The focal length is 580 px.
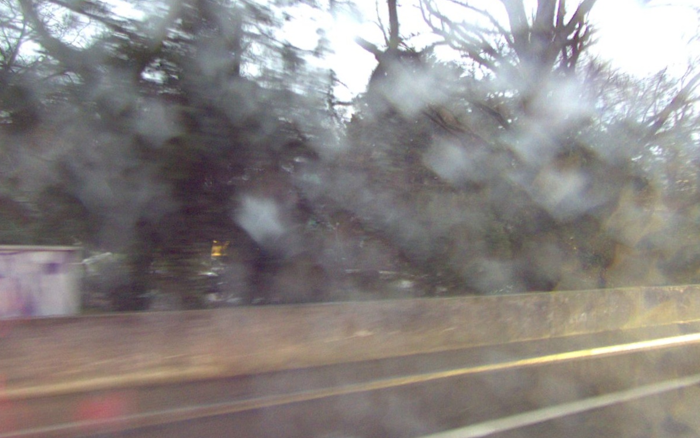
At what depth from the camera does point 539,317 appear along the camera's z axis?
35.1 ft

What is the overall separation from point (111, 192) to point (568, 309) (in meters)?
8.72

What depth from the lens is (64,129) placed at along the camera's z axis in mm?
6972

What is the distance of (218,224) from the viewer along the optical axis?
7.90 metres

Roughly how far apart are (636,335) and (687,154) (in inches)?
488

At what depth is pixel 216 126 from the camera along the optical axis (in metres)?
7.30

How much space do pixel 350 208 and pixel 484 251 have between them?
9.92 feet

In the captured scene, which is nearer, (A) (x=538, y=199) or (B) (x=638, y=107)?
(A) (x=538, y=199)

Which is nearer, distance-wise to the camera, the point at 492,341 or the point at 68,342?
the point at 68,342

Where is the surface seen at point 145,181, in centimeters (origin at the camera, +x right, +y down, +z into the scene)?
(-260, -47, 721)

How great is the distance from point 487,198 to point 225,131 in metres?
7.72

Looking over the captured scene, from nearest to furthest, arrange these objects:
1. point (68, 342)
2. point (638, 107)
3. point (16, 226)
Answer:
1. point (68, 342)
2. point (16, 226)
3. point (638, 107)

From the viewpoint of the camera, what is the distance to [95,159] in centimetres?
678

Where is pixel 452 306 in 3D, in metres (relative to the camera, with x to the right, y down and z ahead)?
(1.58, 1.32, 9.26)

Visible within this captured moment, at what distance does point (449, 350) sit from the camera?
9.08 metres

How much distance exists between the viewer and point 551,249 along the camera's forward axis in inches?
536

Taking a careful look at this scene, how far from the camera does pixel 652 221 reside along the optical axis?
16.0m

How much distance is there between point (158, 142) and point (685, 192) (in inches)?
658

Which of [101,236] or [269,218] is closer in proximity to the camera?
[101,236]

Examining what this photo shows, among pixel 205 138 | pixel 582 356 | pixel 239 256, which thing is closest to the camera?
pixel 205 138

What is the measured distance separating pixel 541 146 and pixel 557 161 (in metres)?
0.47

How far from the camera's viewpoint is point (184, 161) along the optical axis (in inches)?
293

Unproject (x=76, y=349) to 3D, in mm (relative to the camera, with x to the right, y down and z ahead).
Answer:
(-2820, 1292, 5685)
